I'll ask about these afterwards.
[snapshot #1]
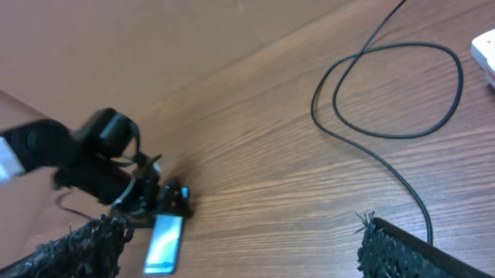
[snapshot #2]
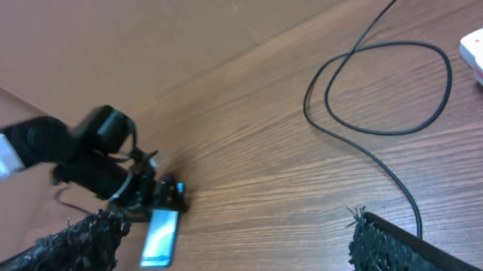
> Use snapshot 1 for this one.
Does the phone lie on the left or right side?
Left.
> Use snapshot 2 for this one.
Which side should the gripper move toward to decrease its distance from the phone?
Left.
